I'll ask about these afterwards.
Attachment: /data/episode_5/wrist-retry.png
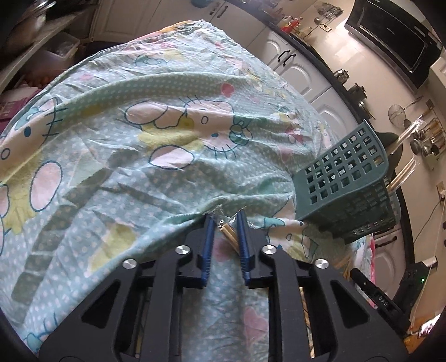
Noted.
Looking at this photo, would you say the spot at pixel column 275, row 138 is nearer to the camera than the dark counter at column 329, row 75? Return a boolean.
True

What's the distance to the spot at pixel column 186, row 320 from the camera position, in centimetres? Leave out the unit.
7.5

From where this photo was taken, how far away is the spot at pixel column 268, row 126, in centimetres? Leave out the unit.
21.9

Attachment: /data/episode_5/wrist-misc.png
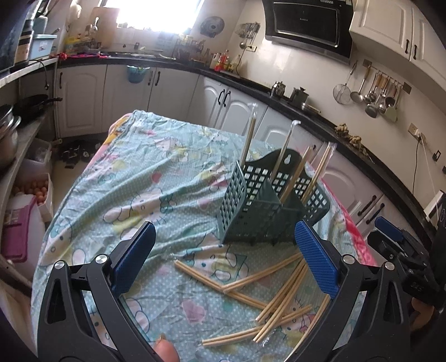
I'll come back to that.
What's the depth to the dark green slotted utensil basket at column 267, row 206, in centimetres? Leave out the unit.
23.2

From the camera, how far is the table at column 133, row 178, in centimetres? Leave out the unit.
29.8

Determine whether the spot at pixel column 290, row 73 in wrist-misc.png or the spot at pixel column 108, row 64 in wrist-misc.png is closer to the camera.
spot at pixel column 108, row 64 in wrist-misc.png

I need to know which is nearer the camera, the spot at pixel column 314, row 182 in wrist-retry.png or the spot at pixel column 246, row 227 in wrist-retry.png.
spot at pixel column 246, row 227 in wrist-retry.png

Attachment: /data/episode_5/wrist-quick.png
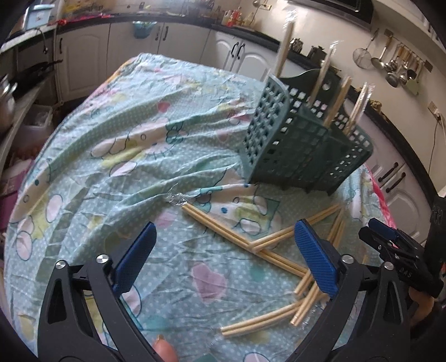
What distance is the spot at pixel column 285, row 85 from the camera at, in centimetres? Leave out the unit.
18.5

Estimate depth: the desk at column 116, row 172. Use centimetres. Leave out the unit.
16.2

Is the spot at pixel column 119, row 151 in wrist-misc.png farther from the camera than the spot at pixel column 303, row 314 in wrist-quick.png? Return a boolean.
True

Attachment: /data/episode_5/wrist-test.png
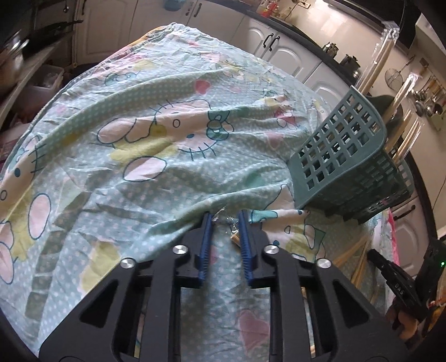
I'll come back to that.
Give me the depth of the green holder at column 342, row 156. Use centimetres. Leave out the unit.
12.3

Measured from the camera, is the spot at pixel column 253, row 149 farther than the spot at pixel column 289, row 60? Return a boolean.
False

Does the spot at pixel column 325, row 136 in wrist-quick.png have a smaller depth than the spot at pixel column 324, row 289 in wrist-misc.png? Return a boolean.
False

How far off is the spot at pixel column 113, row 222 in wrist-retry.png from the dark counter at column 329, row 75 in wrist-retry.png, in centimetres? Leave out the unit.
102.0

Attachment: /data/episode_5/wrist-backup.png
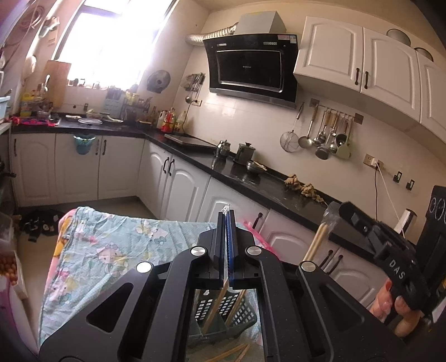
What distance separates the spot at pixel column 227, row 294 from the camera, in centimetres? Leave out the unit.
28.2

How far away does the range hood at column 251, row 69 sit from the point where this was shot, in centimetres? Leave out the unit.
117.9

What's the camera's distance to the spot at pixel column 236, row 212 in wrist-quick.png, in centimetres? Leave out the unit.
17.9

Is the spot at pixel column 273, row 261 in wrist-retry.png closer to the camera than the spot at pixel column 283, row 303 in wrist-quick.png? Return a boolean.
True

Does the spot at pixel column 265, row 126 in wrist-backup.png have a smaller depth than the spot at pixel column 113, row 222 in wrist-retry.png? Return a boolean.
False

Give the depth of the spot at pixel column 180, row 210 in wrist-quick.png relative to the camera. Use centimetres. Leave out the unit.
16.1

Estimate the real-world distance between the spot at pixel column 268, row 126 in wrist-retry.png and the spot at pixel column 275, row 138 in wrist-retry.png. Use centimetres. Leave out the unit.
1.9

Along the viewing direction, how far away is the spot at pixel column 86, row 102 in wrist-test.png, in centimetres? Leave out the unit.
11.6

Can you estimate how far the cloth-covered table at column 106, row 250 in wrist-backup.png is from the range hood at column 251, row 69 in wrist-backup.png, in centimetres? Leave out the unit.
145.8

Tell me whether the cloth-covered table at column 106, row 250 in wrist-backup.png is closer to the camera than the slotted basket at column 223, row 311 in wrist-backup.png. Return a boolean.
False

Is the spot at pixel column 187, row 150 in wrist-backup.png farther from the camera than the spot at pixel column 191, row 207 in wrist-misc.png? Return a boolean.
True

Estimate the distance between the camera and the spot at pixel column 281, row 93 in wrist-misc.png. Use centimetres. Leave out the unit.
117.2

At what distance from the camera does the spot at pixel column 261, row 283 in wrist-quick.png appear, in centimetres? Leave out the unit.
13.8

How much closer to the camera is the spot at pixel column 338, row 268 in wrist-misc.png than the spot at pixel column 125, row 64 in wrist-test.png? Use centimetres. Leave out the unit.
11.0

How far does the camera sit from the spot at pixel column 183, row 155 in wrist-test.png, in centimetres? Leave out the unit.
14.0

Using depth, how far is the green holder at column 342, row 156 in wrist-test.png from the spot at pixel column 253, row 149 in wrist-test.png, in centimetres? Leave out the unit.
9.2

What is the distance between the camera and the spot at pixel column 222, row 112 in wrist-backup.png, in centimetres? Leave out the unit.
159.1

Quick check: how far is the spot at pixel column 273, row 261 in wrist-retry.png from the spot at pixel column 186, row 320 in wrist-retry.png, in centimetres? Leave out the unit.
6.6

